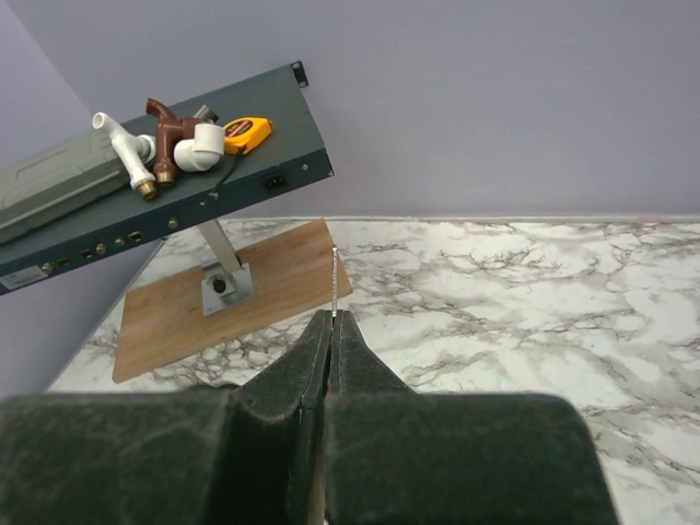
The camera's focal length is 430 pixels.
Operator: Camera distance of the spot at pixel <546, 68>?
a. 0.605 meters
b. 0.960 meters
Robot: a
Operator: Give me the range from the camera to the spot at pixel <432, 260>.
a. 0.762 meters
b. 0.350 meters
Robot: a
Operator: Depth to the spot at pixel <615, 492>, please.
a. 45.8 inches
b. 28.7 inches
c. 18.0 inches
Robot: c
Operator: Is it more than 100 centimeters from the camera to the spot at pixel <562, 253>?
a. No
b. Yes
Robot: a
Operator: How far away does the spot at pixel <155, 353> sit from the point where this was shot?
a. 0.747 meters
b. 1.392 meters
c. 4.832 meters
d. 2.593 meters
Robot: a
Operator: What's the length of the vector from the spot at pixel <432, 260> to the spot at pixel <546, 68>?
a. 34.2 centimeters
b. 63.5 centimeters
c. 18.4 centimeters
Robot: a
